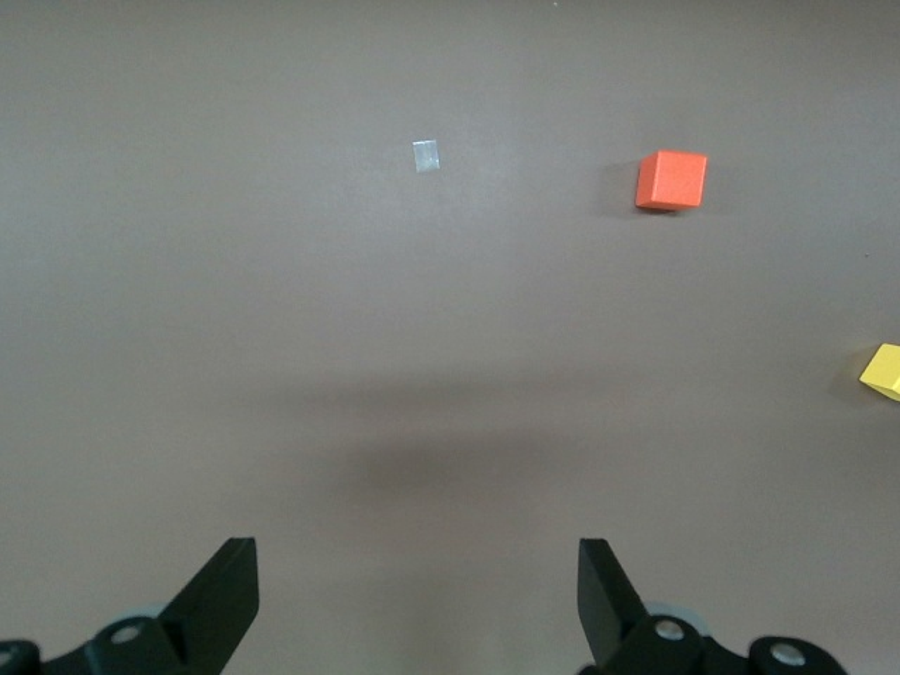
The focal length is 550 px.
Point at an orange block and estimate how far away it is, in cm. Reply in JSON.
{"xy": [670, 182], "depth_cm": 52.9}
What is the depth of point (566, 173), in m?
0.57
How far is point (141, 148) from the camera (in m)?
0.56
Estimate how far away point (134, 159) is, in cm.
56.0
